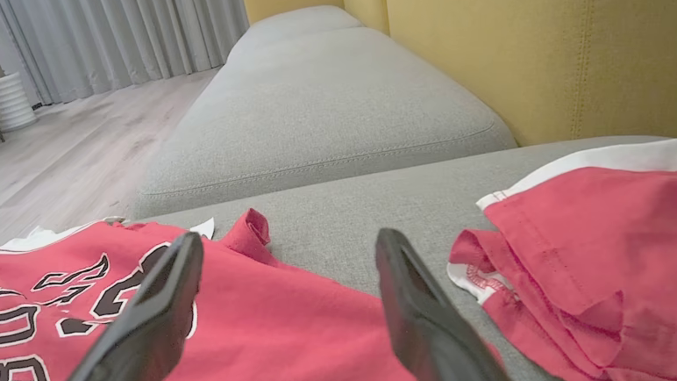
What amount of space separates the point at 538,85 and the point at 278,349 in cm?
51.9

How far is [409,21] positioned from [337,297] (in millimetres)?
1116

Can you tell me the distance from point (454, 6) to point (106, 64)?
335.9 centimetres

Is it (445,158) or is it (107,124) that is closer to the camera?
(445,158)

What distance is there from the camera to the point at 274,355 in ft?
0.66

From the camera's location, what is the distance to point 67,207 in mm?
1422

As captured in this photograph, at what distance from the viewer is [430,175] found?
1.393ft

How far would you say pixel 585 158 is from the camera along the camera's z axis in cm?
29.3

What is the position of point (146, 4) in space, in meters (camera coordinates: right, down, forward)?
(-1.487, -1.447, 3.257)

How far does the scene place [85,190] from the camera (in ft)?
5.03

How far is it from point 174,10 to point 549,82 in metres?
3.40

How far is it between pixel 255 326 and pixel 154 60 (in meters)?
3.71

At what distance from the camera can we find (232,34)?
11.268ft

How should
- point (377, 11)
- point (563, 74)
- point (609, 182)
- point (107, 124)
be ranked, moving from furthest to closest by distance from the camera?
point (107, 124)
point (377, 11)
point (563, 74)
point (609, 182)

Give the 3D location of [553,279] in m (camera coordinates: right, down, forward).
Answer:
(0.104, 0.044, 0.223)

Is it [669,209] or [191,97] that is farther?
[191,97]

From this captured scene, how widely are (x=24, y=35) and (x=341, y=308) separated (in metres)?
4.06

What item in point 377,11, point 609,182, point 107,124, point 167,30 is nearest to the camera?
point 609,182

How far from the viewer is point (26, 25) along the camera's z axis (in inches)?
123.88

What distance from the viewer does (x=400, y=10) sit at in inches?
51.94

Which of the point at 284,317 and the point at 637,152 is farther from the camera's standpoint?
the point at 637,152

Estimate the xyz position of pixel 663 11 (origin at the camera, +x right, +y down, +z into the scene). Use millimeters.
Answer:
(336, -185, 491)

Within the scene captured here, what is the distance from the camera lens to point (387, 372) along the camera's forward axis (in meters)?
0.19
